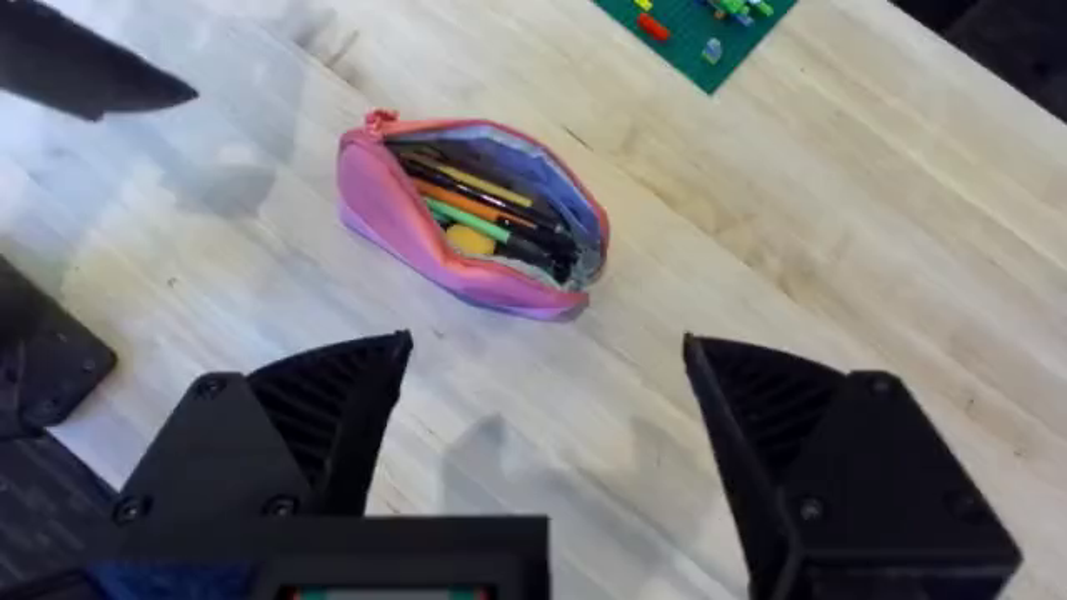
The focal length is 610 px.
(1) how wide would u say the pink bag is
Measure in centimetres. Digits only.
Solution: 12.3
